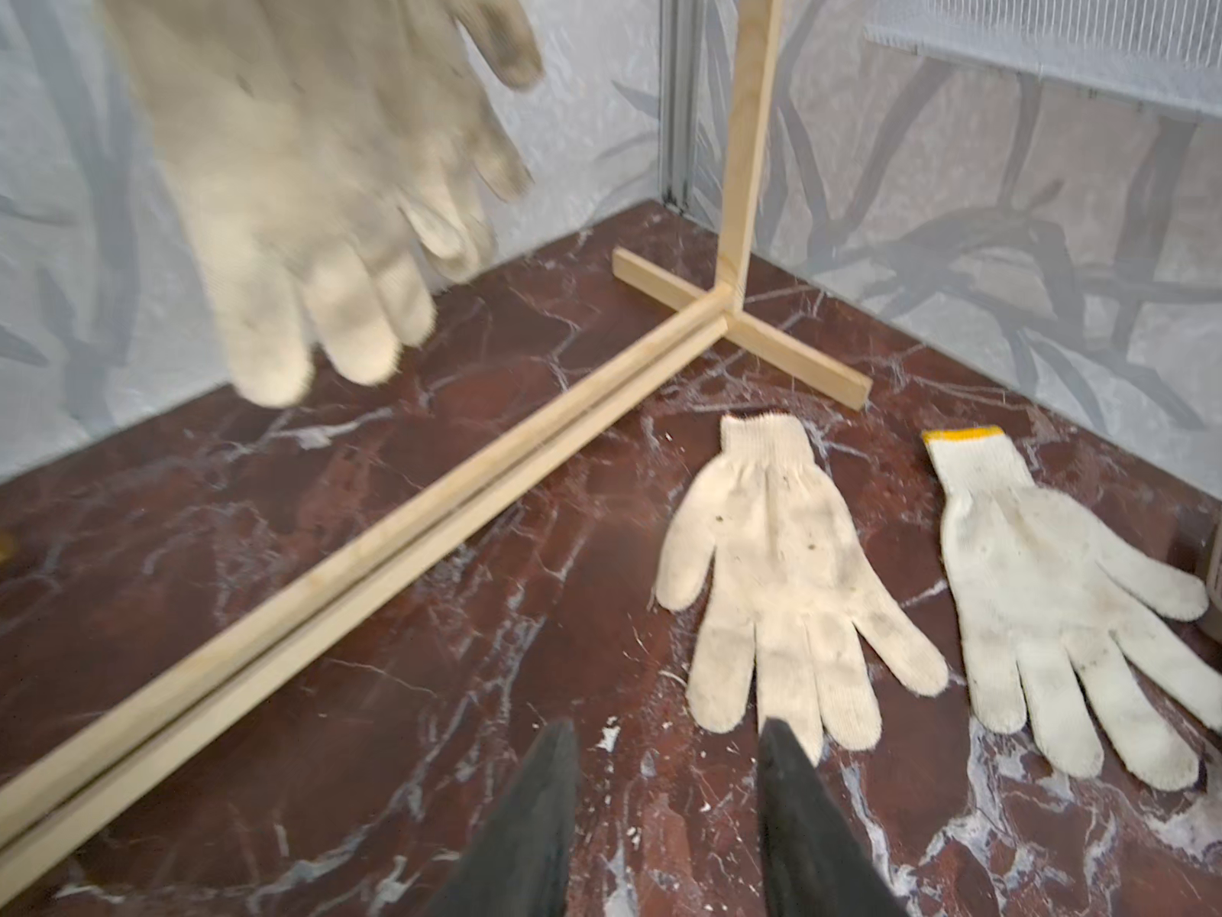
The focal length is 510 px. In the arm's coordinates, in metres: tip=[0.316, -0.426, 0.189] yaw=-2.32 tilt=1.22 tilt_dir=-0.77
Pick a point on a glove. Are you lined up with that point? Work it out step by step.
Glove: pixel (783, 578)
Going straight down, the gripper lands at: (646, 874)
Offset right in the picture ≈ 0.079 m
Offset up in the picture ≈ 0.132 m
Picture right, in the arm's axes = (cos(yaw), sin(yaw)) = (cos(-2.32), sin(-2.32)) = (-0.681, -0.732)
Picture up, in the arm's axes = (-sin(yaw), cos(yaw)) = (0.732, -0.681)
Move = offset right * picture right + offset up * picture up = 0.079 * (-0.681, -0.732) + 0.132 * (0.732, -0.681) = (0.043, -0.148) m
New position = tip + move = (0.316, -0.426) + (0.043, -0.148) = (0.359, -0.574) m
Distance to move = sqrt(0.043^2 + (-0.148)^2) = 0.154 m
Lined up (within 0.02 m)? 0.154 >= 0.02, so no
